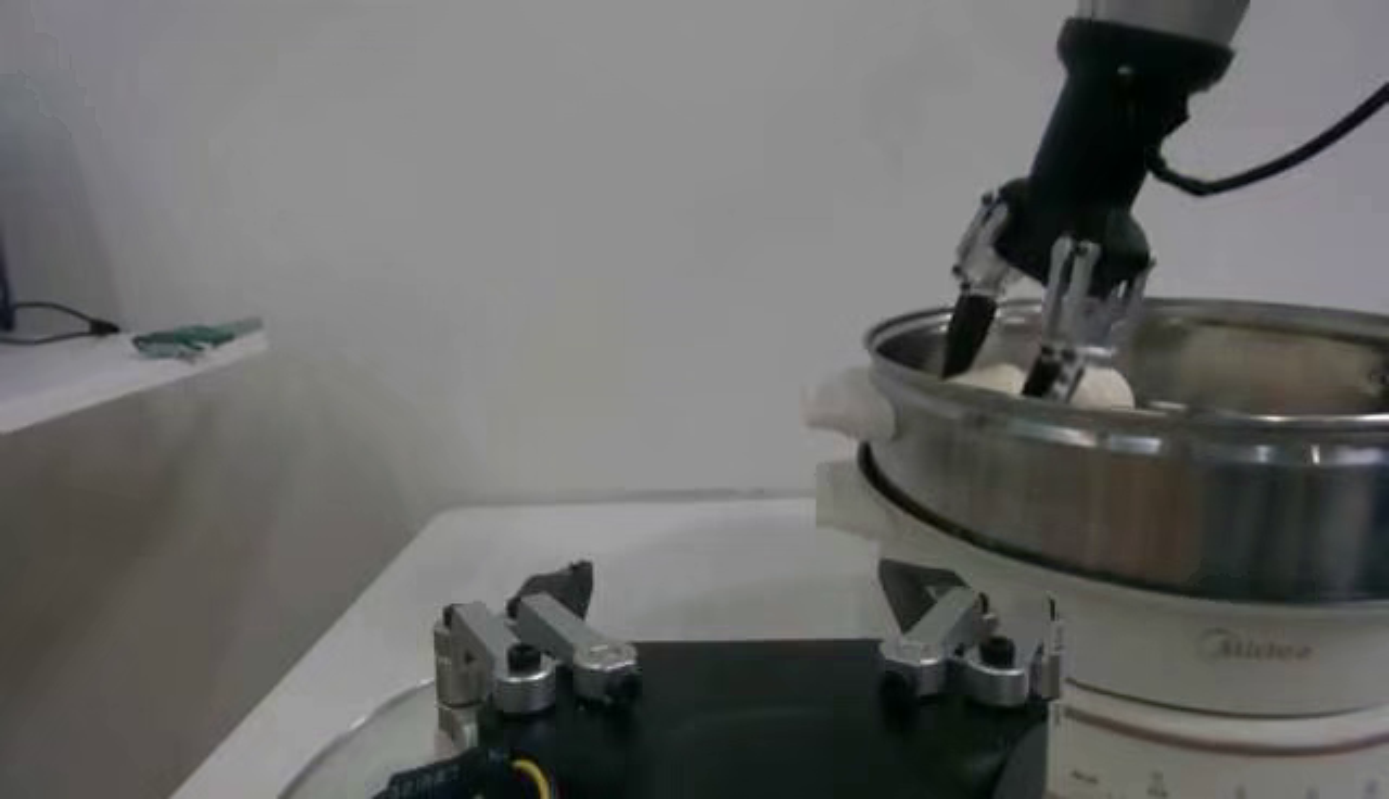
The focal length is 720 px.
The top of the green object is 9 in above the table.
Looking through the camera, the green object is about 22 in away.
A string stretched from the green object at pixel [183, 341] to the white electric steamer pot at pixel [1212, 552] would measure 26 in.
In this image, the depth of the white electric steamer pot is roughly 10 in.
